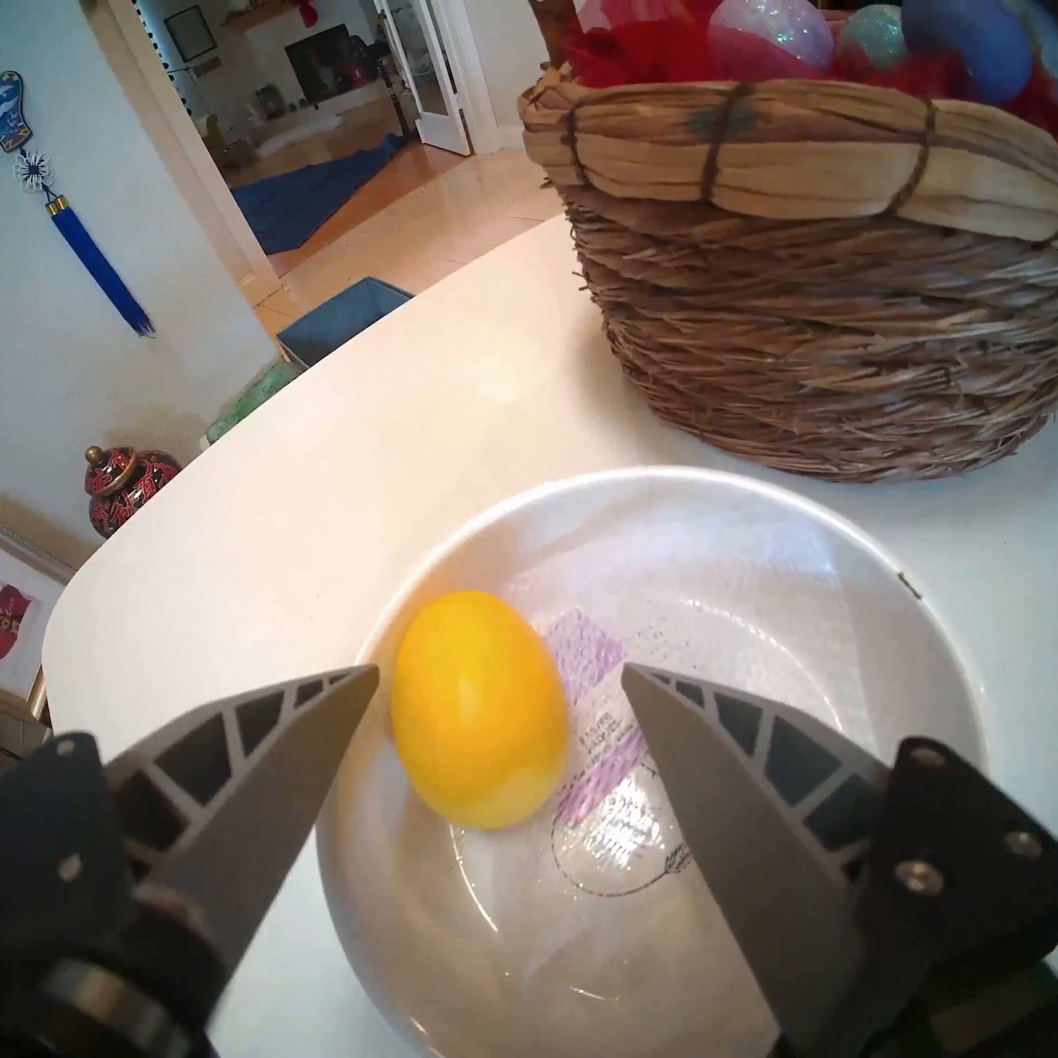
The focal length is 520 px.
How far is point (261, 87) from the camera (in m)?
3.746
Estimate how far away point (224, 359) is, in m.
1.217
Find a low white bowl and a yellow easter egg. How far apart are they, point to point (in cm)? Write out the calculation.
Low white bowl: at (924, 629), depth ≈ 10.1 cm
Yellow easter egg: at (477, 710), depth ≈ 10.7 cm
Difference in the image plane ≈ 9.9 cm
Depth difference = 10.7 − 10.1 = 0.6 cm
Total distance = √(difference in the image plane² + depth difference²) = √(9.9² + 0.6²) = 9.9 cm
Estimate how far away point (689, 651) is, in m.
0.141
